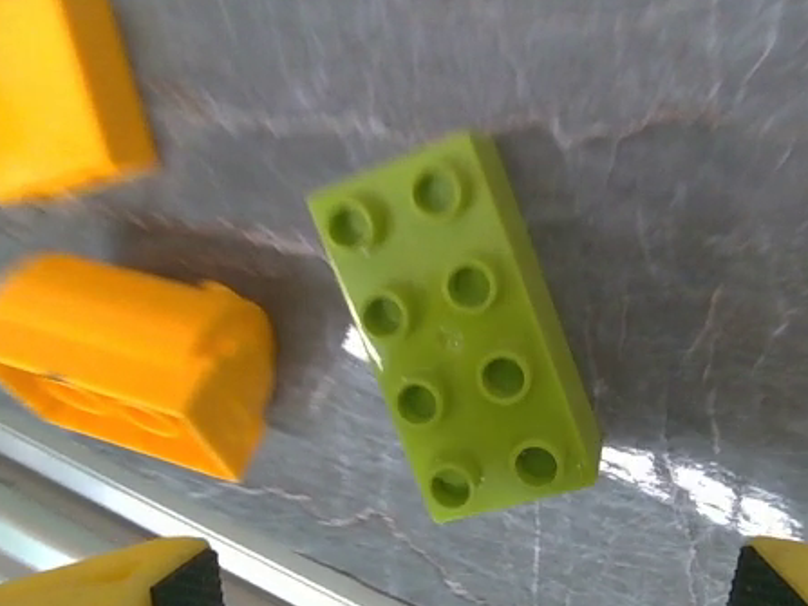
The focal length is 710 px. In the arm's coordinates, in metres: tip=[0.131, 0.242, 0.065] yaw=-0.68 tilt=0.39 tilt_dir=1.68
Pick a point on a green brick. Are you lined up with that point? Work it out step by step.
Green brick: pixel (456, 330)
Where the gripper would land: (523, 478)
Offset right in the image ≈ -0.012 m
Offset up in the image ≈ 0.025 m
Image right, in the arm's axes = (cos(yaw), sin(yaw)) = (cos(-0.68), sin(-0.68)) = (0.778, -0.629)
Image up, in the arm's axes = (-sin(yaw), cos(yaw)) = (0.629, 0.778)
Move = offset right × image right + offset up × image up = -0.012 × (0.778, -0.629) + 0.025 × (0.629, 0.778) = (0.006, 0.027) m
Goal = tip + move = (0.131, 0.242) + (0.006, 0.027) = (0.137, 0.269) m
Distance to move = √(0.006² + 0.027²) = 0.028 m
Lined up (within 0.02 m)? 0.028 ≥ 0.02, so no
